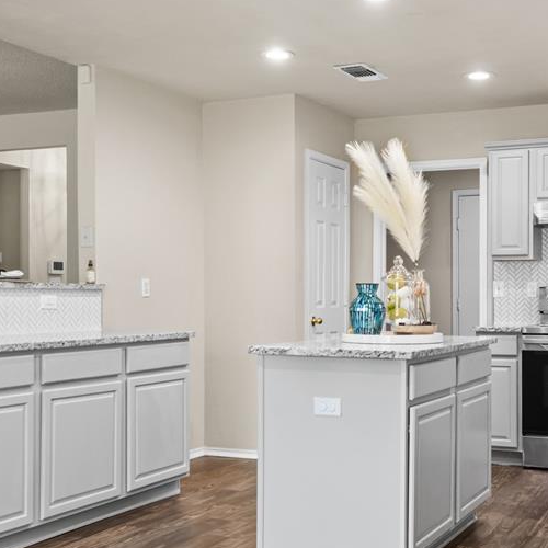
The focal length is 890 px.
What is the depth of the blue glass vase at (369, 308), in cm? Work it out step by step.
Endpoints: (366, 282), (366, 335)
Actual span ≈ 21.7 cm
Span in pixels = 335 - 282 = 53 px
Depth = focal length * actual span / span in pixels = 890 * 21.7 / 53 = 364.4 cm
